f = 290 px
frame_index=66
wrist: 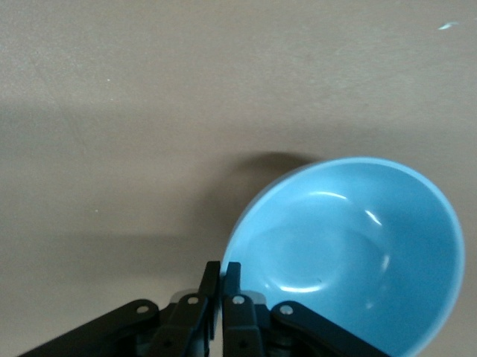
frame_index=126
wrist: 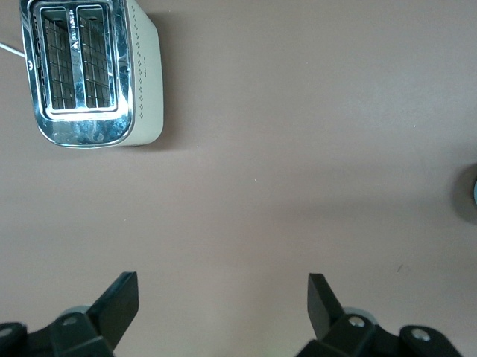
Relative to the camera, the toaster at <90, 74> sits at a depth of 0.429 metres.
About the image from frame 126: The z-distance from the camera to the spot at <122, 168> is 0.607 metres.
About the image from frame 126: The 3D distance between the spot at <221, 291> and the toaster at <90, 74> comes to 0.492 metres.
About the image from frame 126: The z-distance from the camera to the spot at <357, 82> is 0.575 metres.
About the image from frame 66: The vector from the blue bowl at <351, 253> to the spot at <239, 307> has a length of 0.096 metres.
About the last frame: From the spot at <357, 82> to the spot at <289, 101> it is 0.141 metres.
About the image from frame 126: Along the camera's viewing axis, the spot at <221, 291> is 0.641 metres out.
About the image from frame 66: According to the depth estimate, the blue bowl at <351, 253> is 0.180 metres from the camera.
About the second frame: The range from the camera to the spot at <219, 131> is 0.593 metres.
